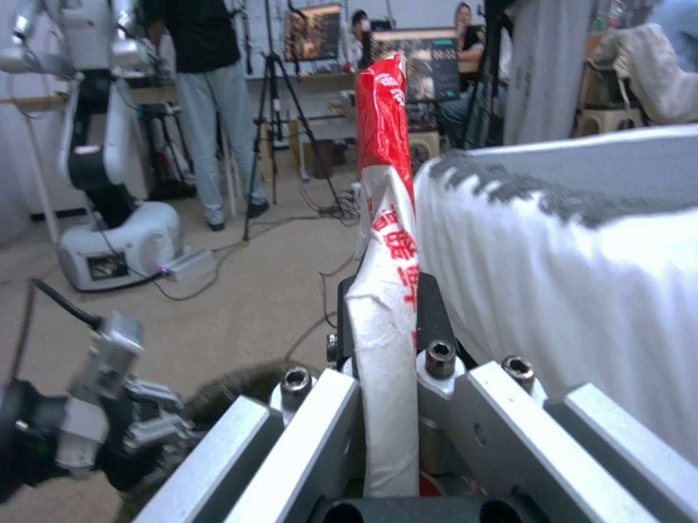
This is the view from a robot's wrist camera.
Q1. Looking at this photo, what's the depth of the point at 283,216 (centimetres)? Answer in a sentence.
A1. Measured from the camera, the point at 283,216 is 249 centimetres away.

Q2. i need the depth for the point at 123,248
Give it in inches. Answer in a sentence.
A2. Relative to the camera, the point at 123,248 sits at a depth of 68 inches.

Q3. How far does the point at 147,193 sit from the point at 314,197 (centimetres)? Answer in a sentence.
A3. The 3D distance between the point at 314,197 and the point at 147,193 comes to 140 centimetres.

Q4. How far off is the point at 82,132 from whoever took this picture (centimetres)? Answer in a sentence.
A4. The point at 82,132 is at a depth of 166 centimetres.

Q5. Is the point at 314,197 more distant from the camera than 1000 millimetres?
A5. Yes

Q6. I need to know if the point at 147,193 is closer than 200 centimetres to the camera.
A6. No

